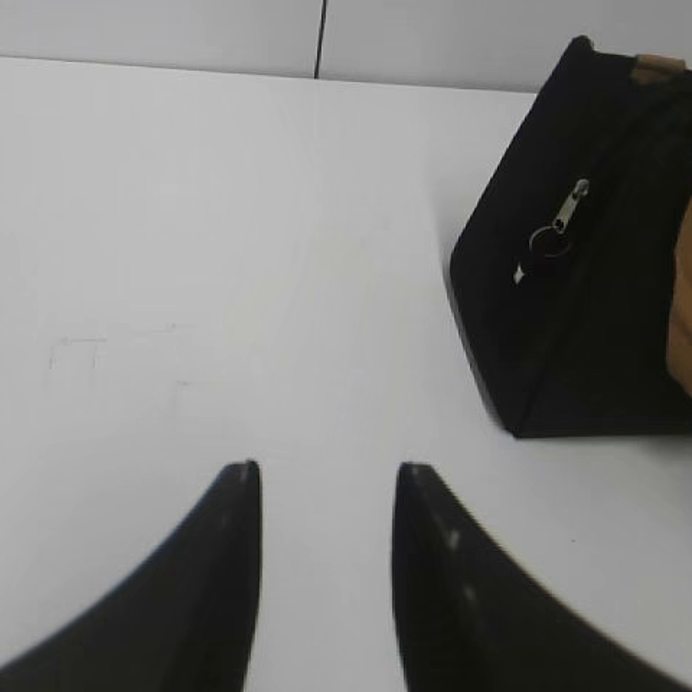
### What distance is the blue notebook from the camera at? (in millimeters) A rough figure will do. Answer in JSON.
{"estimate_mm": null}

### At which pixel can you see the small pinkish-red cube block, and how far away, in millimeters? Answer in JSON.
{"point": null, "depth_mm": null}

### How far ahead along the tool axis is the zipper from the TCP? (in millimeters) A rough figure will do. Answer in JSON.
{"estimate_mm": 255}

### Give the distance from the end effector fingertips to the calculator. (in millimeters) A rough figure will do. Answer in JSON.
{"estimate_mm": null}

